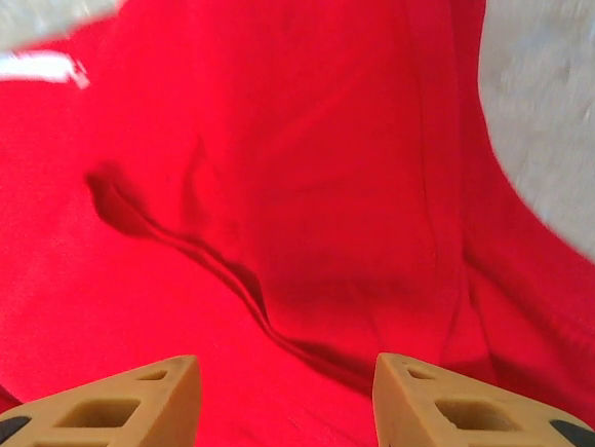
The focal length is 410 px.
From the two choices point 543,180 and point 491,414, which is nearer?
point 491,414

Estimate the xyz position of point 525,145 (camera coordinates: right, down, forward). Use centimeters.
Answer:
(7.3, -2.5, 13.2)

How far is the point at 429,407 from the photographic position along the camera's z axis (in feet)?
0.22

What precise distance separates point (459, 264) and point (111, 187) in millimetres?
126

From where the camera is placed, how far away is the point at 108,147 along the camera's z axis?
0.508 ft

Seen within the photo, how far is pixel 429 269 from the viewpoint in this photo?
0.12 metres

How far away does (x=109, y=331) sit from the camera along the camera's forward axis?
0.16 meters

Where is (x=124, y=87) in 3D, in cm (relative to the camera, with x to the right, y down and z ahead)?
(-6.6, -5.2, 15.3)

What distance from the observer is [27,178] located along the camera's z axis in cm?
17.0

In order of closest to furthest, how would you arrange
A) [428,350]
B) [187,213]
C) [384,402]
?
[384,402] → [428,350] → [187,213]

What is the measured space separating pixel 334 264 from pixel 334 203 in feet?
0.06

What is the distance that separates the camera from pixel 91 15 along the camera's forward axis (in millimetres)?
172

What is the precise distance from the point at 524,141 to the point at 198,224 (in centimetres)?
11.3

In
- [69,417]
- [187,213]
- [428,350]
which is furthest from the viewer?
[187,213]

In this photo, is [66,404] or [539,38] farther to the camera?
[539,38]

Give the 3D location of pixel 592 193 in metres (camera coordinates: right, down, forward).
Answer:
(0.092, -0.009, 0.128)

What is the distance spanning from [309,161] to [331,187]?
1.0 cm

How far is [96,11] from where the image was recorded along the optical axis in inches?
6.75

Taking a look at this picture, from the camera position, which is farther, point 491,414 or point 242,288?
point 242,288

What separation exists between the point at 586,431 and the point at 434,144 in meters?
0.08

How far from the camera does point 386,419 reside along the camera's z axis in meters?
0.09

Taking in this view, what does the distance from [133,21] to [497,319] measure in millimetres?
162

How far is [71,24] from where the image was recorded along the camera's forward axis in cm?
17.6
